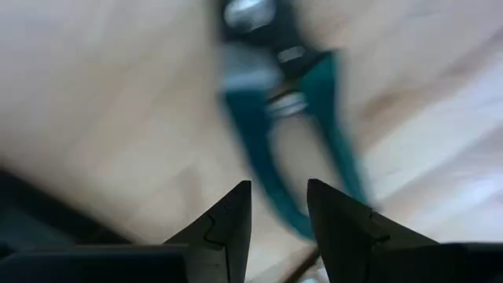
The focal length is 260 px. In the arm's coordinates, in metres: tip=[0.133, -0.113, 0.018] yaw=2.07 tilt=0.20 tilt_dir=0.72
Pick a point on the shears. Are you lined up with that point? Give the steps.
Shears: at (283, 111)
Spot straight below the gripper: (273, 170)
Gap right in the picture: about 0.003 m
Gap up in the picture: about 0.029 m
Picture right, in the arm's axes = (cos(yaw), sin(yaw)) = (cos(2.07), sin(2.07)) = (-0.479, 0.878)
Picture up, in the arm's axes = (-sin(yaw), cos(yaw)) = (-0.878, -0.479)
Move = gap right * picture right + gap up * picture up = 0.003 * (-0.479, 0.878) + 0.029 * (-0.878, -0.479) = (-0.027, -0.011) m
Target = tip + move = (0.133, -0.113) + (-0.027, -0.011) = (0.106, -0.124) m
Distance to move = sqrt((-0.027)^2 + (-0.011)^2) = 0.029 m
Lined up (within 0.02 m)? 0.029 >= 0.02, so no
